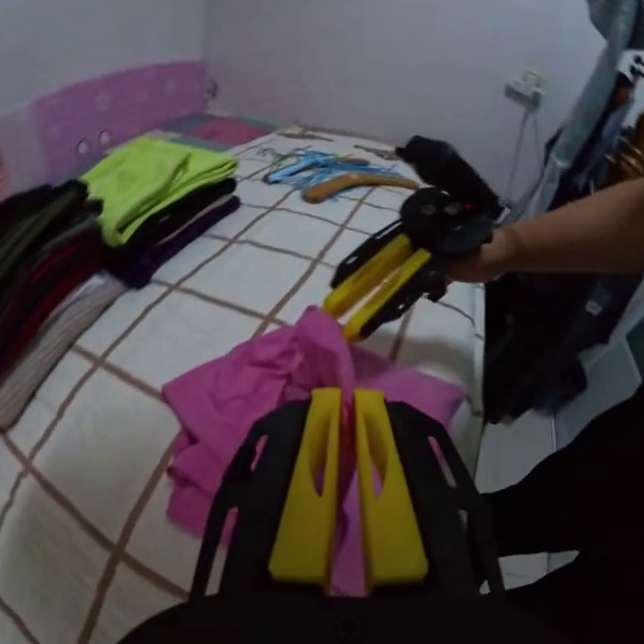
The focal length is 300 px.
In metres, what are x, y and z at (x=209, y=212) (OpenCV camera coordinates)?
(-0.270, -0.275, 0.703)

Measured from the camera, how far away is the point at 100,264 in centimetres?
48.1

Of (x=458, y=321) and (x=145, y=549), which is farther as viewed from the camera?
(x=458, y=321)

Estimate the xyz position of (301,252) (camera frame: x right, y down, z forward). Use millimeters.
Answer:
(-46, -153, 664)

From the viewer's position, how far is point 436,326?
1.781 feet

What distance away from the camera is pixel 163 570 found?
0.222 meters

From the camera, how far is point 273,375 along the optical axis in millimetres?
400

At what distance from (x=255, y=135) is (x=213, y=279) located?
1.298 meters

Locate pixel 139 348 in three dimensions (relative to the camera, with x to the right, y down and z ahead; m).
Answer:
(-0.295, 0.029, 0.440)

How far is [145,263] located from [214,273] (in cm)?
13.7

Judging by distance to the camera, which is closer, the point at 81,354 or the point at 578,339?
the point at 81,354

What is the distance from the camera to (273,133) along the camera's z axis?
60.60 inches

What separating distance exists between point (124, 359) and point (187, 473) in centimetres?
24.9

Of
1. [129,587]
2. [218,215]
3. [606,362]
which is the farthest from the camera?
[606,362]

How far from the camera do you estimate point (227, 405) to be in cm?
35.9

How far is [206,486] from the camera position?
26.9 cm

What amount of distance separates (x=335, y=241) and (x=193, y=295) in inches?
13.66

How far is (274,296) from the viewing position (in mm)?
550

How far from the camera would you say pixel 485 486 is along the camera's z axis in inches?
41.70

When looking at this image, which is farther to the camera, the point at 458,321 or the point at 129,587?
the point at 458,321

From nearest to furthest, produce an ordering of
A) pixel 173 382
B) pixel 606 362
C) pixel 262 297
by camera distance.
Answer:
pixel 173 382
pixel 262 297
pixel 606 362

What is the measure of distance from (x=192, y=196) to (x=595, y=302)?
119.8 centimetres
